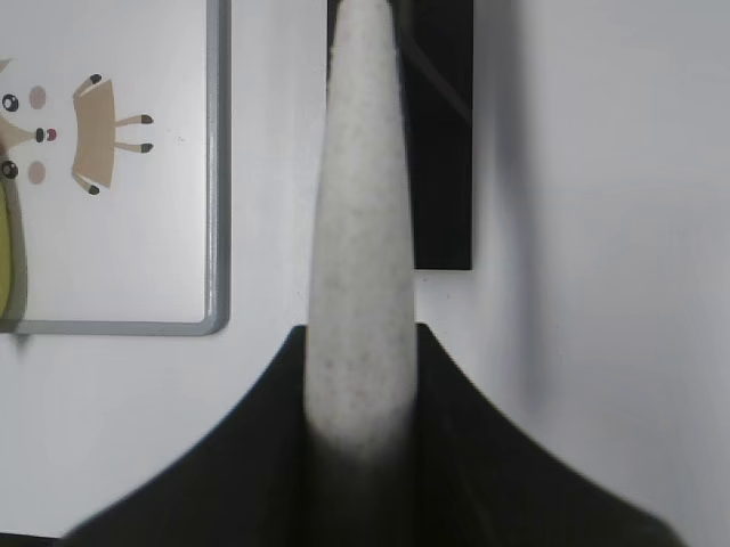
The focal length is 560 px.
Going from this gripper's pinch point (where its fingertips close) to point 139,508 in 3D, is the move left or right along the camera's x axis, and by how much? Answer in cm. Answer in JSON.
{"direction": "left", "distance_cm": 2.4}

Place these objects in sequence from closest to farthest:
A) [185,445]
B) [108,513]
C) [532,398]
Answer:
[108,513] → [532,398] → [185,445]

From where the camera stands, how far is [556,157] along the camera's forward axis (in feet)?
0.951

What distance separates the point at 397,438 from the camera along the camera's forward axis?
84 millimetres

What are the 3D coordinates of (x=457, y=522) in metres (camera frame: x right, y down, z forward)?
(0.010, 0.029, 0.061)

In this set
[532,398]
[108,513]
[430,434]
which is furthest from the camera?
[532,398]

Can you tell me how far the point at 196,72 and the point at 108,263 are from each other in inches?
4.64

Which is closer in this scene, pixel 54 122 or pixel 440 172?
pixel 440 172

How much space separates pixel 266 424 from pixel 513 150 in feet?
0.799

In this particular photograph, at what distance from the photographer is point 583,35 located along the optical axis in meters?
0.287

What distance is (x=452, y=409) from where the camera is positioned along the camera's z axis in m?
0.084

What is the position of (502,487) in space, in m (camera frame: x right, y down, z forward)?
(0.016, 0.027, 0.065)

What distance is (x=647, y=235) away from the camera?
0.284 metres

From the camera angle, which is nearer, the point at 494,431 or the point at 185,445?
the point at 494,431

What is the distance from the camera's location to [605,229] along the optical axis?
0.287 m

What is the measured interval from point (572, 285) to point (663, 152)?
80 mm

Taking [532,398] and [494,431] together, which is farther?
[532,398]

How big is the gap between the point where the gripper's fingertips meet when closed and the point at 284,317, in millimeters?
195

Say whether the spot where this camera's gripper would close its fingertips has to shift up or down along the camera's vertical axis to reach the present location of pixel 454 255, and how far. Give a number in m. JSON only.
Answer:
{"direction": "up", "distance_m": 0.024}

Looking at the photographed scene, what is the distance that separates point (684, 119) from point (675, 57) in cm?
3.1

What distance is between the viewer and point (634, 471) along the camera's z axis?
287 millimetres

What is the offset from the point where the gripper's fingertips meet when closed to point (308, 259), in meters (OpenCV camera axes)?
(-0.031, -0.022, 0.187)

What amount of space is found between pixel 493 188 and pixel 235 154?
143 mm

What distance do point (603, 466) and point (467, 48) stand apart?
0.744 feet

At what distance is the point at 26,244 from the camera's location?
12.74 inches

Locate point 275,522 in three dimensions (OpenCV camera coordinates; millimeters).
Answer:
(-10, 29, 61)

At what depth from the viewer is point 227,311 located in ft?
1.030
